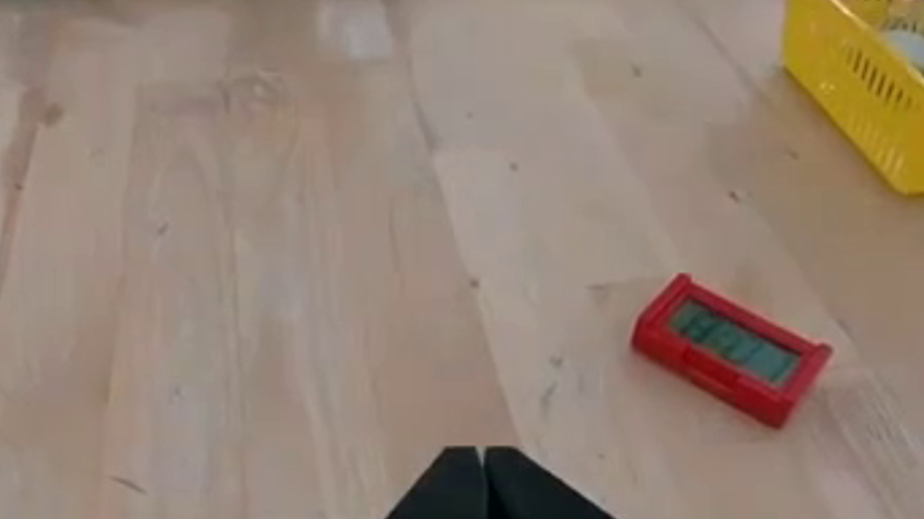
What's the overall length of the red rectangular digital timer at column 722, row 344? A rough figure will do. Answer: 61mm.
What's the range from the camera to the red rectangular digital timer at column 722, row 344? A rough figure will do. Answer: 323mm.
